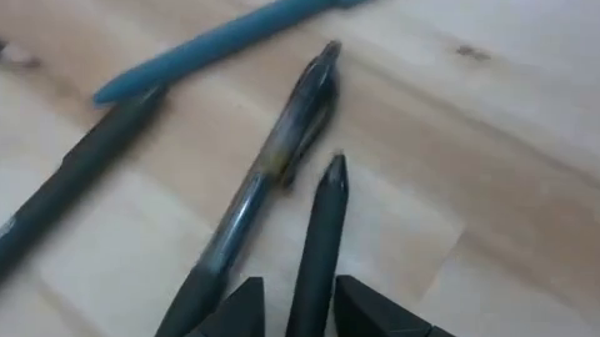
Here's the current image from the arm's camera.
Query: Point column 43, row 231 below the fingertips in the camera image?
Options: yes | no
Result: no
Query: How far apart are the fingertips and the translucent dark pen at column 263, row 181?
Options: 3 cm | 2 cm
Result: 3 cm
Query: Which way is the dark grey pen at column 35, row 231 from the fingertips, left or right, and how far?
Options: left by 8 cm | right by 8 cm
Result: left by 8 cm
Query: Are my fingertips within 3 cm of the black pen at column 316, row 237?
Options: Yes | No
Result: Yes
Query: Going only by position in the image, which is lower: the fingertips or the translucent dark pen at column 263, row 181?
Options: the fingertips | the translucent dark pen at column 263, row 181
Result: the fingertips
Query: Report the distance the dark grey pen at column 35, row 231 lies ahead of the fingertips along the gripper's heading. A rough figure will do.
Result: 2 cm
